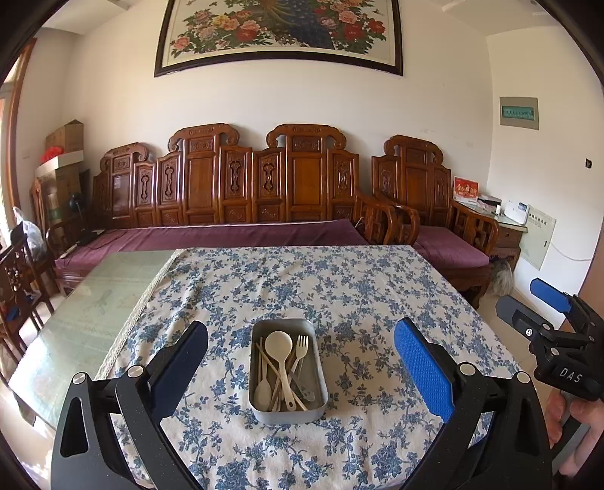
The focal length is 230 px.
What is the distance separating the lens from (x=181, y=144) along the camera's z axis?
4.300ft

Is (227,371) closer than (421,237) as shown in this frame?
Yes

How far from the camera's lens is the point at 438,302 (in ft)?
1.968

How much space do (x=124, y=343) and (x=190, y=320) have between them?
191 mm

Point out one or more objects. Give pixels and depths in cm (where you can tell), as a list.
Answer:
- cream spoon (279, 347): 43.7 cm
- floral tablecloth (340, 294): 63.6 cm
- green glass table (94, 302)
- grey metal tin (321, 381): 35.5 cm
- cream fork (301, 349): 44.7 cm

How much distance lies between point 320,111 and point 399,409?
5.304ft

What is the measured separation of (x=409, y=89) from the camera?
1267 mm

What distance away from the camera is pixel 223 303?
58.2 centimetres

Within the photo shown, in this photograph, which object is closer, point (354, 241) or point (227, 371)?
point (227, 371)

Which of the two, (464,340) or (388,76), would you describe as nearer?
(464,340)

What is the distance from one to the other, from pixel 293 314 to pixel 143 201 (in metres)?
1.503

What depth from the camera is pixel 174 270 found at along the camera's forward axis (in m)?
0.692

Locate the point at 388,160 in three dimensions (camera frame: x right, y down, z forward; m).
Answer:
(0.610, -0.677, 1.460)

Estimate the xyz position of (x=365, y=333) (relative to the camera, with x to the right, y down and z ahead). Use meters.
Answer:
(0.149, 0.178, 0.502)

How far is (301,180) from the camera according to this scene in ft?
4.759

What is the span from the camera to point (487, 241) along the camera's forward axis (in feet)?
3.883

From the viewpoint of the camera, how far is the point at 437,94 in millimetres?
1270

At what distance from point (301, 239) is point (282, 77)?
1.125 metres
